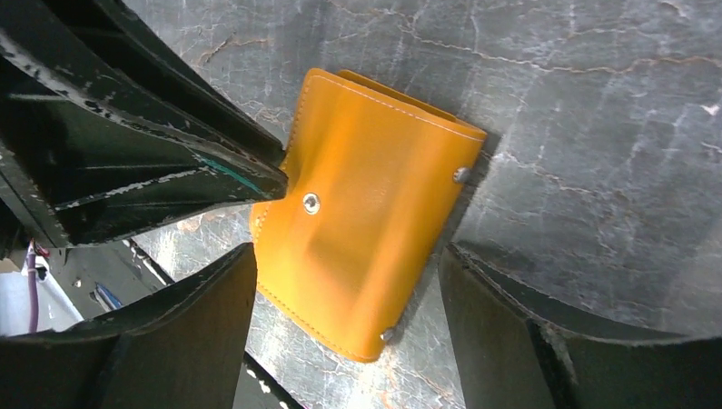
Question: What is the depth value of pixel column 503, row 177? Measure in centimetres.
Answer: The depth is 13.8 centimetres.

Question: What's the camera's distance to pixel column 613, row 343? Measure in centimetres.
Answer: Depth: 5.2 centimetres.

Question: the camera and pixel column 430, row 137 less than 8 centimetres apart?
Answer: no

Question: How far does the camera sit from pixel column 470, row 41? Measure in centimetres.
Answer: 14.0 centimetres or so.

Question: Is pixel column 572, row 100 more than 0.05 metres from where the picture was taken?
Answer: yes

